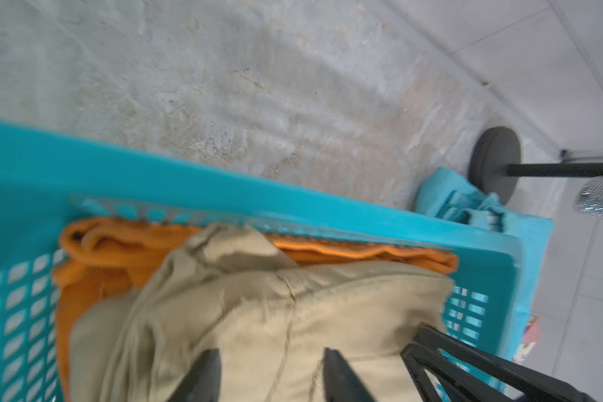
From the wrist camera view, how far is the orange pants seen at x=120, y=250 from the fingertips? 9.0 cm
